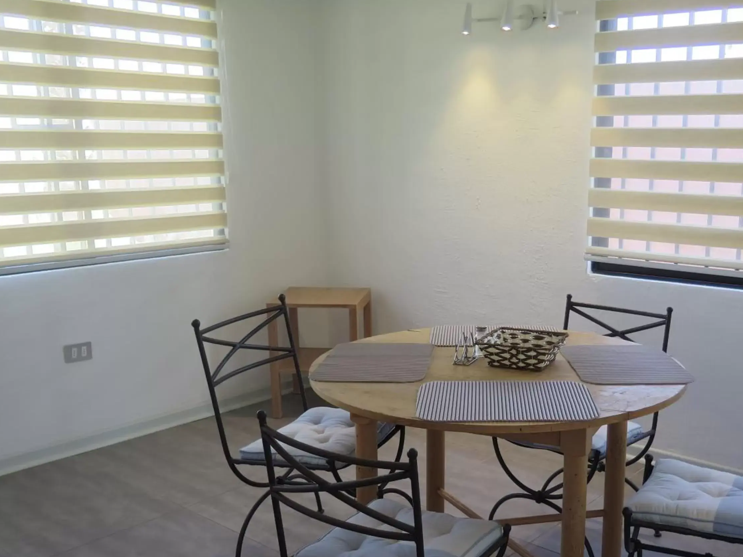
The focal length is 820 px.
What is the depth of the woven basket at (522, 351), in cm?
255.3
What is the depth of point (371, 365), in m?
2.604
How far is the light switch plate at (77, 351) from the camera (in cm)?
376.4
